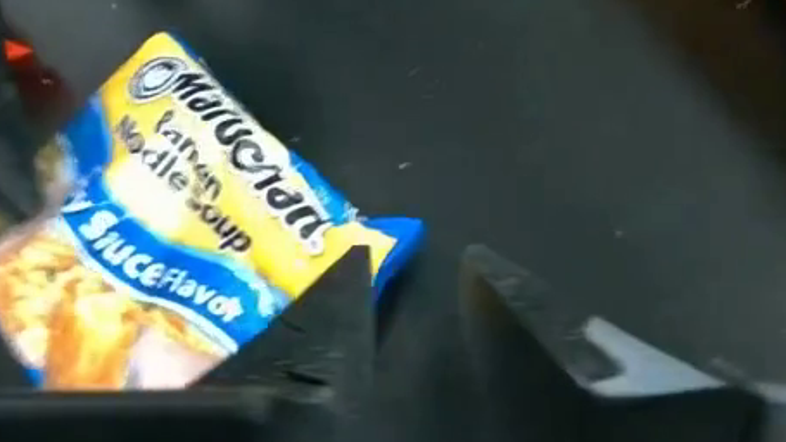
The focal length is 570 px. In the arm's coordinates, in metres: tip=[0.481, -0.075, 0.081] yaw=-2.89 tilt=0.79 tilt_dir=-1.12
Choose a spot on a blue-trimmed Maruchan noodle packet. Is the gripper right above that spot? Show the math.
Blue-trimmed Maruchan noodle packet: at (192, 228)
Going straight down, the gripper lands at: (455, 328)
Error right in the image ≈ -0.068 m
Error up in the image ≈ 0.023 m
Image right, in the arm's axes = (cos(yaw), sin(yaw)) = (cos(-2.89), sin(-2.89)) = (-0.969, -0.249)
Image up, in the arm's axes = (-sin(yaw), cos(yaw)) = (0.249, -0.969)
Move = error right × image right + error up × image up = -0.068 × (-0.969, -0.249) + 0.023 × (0.249, -0.969) = (0.072, -0.005) m
Goal = tip + move = (0.481, -0.075) + (0.072, -0.005) = (0.553, -0.080) m
Length of the move = √(0.072² + (-0.005)²) = 0.072 m
Lined up (within 0.02 m)? 0.072 ≥ 0.02, so no
